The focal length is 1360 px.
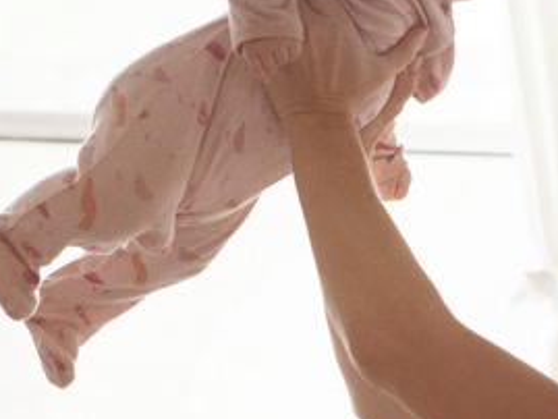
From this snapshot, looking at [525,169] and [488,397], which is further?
[525,169]

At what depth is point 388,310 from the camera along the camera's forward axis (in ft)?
4.09

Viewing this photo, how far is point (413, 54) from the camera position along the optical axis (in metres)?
1.45

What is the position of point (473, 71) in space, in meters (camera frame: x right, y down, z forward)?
(0.43, -0.31, 3.00)

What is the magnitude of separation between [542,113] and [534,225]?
22 cm

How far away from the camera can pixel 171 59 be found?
1480 mm

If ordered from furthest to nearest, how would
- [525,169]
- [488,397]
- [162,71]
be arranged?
[525,169]
[162,71]
[488,397]

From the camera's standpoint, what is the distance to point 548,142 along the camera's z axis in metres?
2.57

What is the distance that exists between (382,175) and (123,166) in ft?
1.07

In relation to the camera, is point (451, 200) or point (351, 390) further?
point (451, 200)

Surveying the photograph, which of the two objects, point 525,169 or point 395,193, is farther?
point 525,169

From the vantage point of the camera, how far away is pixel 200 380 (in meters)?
2.95

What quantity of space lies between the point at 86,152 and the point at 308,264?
151cm

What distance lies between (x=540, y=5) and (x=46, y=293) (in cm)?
135

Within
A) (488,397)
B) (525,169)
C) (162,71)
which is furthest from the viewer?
(525,169)

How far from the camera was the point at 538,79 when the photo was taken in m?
2.59

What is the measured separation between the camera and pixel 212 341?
296cm

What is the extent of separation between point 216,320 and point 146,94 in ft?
5.05

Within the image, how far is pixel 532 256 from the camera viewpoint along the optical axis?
2.81 meters

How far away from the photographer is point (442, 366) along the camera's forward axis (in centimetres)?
124

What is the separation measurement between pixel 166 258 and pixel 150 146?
178 mm

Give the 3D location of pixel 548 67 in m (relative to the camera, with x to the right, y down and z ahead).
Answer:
(0.51, -0.27, 2.56)

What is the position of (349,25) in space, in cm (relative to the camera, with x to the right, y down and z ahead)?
(7, -19, 139)
